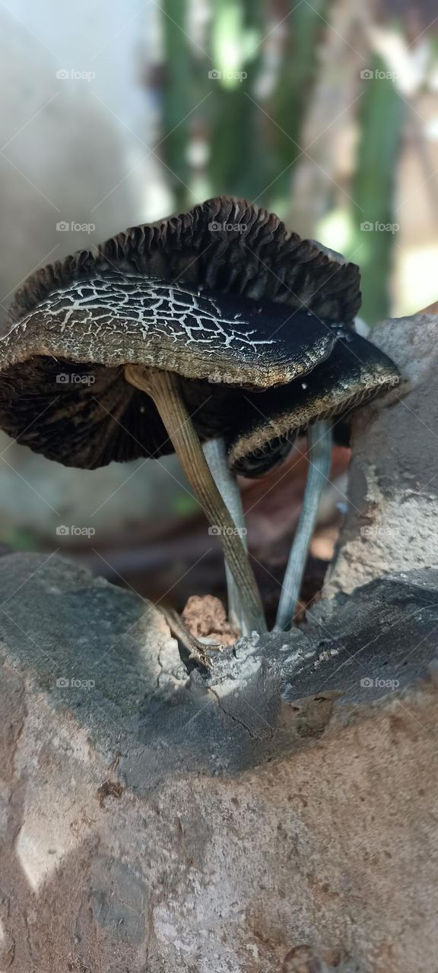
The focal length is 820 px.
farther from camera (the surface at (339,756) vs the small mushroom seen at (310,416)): the small mushroom seen at (310,416)
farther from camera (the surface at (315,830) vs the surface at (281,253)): the surface at (281,253)
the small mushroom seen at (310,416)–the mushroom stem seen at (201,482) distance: 2.8 centimeters
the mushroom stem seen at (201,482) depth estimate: 16.4 centimeters
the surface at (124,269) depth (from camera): 14.5 centimeters
